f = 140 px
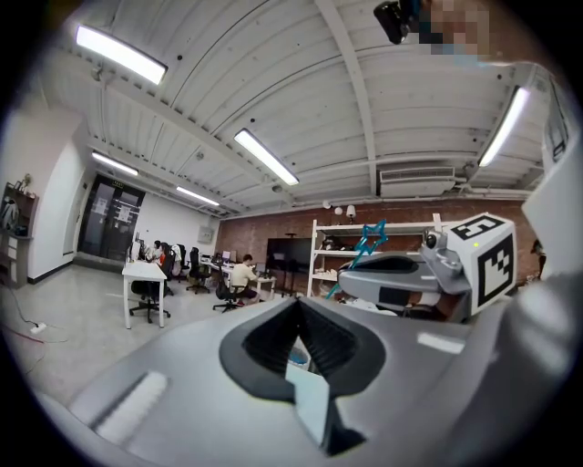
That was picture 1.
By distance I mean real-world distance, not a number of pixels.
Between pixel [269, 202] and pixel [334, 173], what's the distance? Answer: Around 2.17 m.
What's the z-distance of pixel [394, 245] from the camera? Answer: Around 2.18 m.
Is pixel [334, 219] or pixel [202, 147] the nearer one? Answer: Pixel [202, 147].
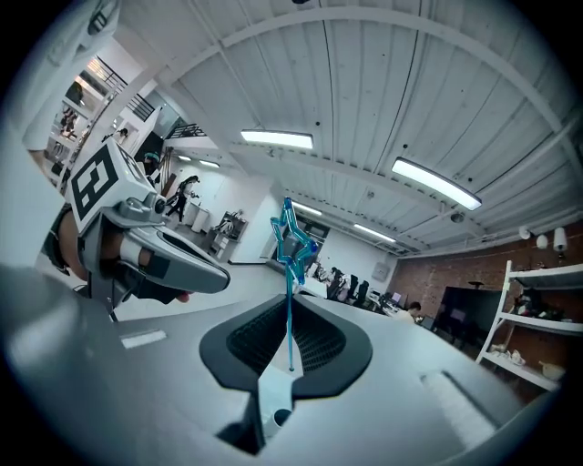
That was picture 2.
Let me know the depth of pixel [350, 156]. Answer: Around 1.91 m.
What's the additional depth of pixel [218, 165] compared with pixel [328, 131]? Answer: Around 2.54 m.
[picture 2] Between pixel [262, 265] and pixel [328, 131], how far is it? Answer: Around 4.88 m.
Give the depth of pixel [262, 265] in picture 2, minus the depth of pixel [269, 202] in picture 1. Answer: 1.29 m.
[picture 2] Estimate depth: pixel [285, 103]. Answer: Around 1.45 m.
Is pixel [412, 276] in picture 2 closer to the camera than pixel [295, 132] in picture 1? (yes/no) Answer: No.
